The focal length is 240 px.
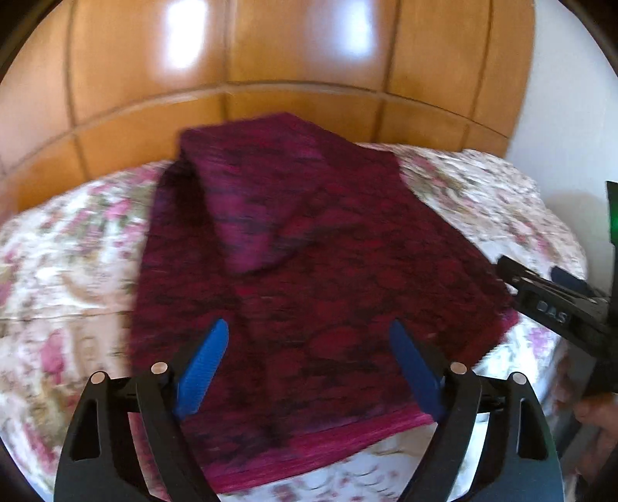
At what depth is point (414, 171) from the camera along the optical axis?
1.421 feet

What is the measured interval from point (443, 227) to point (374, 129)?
42.6 cm

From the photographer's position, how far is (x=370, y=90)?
46.6 centimetres

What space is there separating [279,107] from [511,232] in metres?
0.56

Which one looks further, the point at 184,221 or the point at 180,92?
the point at 180,92

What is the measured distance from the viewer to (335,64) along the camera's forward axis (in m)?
0.40

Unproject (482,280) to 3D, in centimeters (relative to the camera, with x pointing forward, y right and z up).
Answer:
(18.3, 16.5, -2.1)

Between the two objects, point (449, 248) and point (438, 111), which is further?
point (438, 111)

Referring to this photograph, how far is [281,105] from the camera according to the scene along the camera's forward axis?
0.45 m

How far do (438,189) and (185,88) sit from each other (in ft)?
1.82

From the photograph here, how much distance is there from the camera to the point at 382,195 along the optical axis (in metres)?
0.27

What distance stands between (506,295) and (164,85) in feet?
2.12

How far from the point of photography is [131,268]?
0.20 metres

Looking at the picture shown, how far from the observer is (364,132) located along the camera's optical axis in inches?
21.74

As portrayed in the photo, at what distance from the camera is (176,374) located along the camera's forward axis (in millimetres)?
64

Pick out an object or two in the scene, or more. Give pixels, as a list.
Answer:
- flowered bedspread (70,278)
- dark red garment (309,278)

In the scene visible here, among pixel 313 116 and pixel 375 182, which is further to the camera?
pixel 313 116

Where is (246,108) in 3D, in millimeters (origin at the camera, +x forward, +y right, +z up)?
(432, -135, 326)
